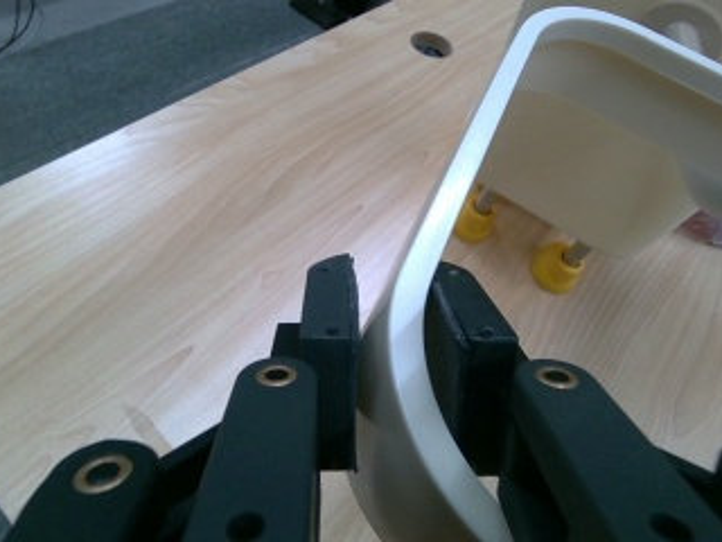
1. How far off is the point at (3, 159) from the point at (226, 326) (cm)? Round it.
I get 117 cm.
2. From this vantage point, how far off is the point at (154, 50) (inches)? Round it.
The depth is 58 in.
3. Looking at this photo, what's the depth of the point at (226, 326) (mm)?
Somewhere near 326 mm.
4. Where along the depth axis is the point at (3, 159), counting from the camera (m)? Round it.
Maybe 1.14 m.
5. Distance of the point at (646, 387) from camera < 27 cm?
No
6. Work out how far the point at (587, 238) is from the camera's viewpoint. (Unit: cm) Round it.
Somewhere near 33 cm.
